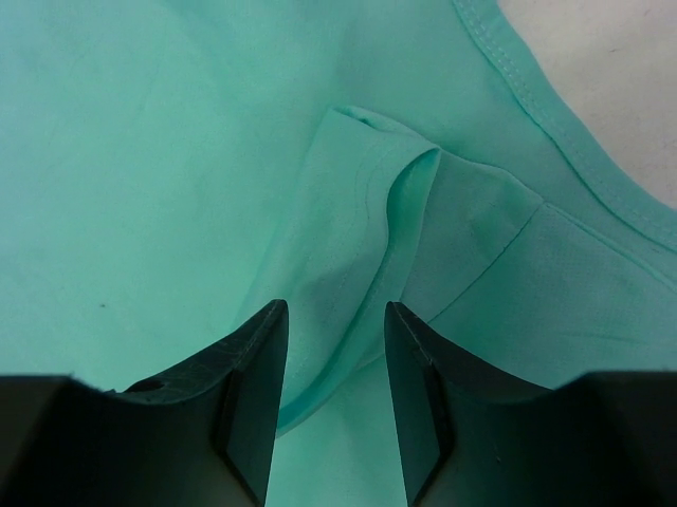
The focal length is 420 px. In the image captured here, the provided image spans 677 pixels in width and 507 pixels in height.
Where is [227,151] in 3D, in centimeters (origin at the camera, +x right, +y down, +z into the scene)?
(-4.8, -4.5, 18.4)

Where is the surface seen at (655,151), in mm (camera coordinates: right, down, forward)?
(120, -38, 154)

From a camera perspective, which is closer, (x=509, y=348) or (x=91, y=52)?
(x=509, y=348)

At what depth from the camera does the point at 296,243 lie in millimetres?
173

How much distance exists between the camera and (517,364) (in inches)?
6.62

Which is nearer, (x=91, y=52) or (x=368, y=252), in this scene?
(x=368, y=252)

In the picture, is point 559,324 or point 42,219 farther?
point 42,219

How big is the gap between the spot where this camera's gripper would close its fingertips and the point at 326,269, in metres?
0.021

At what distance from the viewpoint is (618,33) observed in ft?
0.502

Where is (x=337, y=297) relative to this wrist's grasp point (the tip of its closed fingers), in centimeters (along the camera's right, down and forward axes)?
(0.4, -0.1, 1.5)

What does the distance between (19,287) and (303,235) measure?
153 millimetres

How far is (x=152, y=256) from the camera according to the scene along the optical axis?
195 millimetres

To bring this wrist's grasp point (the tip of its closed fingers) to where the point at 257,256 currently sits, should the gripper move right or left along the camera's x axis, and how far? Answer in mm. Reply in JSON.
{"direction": "left", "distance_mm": 32}

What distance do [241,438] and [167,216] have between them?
13.4cm

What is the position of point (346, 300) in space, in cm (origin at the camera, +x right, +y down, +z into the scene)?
(0.4, 1.9, 16.4)

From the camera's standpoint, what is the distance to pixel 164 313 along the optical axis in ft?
0.641

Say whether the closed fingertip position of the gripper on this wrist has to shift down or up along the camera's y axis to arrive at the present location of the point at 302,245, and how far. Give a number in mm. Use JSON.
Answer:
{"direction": "up", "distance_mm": 21}

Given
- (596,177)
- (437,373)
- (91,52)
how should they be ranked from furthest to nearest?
(91,52) > (596,177) > (437,373)

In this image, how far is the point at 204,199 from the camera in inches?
7.41

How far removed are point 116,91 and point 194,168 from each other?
5.2cm

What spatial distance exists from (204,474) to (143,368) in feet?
0.510

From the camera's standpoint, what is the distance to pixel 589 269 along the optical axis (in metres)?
0.157

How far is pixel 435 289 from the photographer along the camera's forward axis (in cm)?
16.8

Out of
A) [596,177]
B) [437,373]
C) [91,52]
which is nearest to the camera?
[437,373]

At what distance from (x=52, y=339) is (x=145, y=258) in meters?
0.068

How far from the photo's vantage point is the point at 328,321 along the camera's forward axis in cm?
16.5

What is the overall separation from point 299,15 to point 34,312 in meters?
0.192
